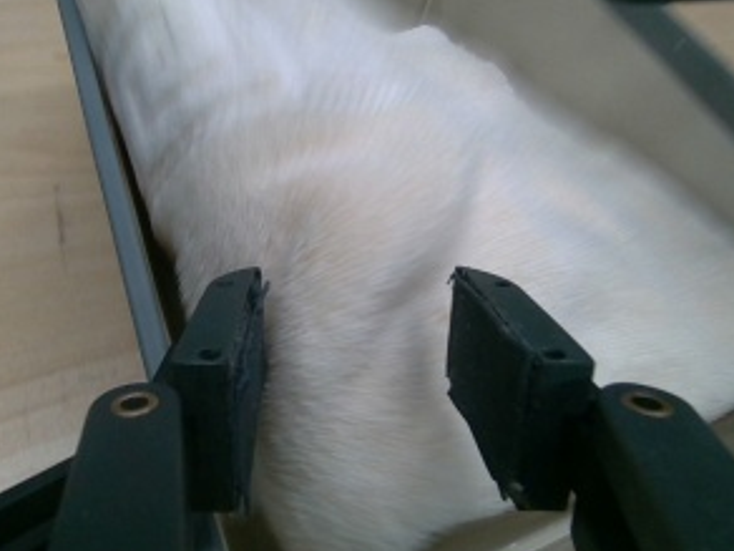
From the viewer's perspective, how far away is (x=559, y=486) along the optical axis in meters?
0.079

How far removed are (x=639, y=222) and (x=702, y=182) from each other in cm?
2.3

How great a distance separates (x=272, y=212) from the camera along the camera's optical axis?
154mm

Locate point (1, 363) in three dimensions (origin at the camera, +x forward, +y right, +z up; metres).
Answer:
(0.170, -0.124, -0.030)

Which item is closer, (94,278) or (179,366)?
(179,366)

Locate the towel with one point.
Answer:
(473,184)

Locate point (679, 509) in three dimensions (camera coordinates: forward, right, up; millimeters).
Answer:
(55, 29, -22)

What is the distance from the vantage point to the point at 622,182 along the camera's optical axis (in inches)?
8.70

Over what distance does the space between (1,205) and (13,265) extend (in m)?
0.030

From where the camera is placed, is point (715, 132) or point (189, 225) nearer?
point (189, 225)

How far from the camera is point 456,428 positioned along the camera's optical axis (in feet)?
0.415

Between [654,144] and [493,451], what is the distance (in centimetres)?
17.2

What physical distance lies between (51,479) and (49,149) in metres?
0.202

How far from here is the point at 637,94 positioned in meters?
0.215

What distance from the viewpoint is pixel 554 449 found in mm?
77

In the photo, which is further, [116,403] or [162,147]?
[162,147]

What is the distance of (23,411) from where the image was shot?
164mm

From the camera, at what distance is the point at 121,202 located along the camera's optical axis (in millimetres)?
92
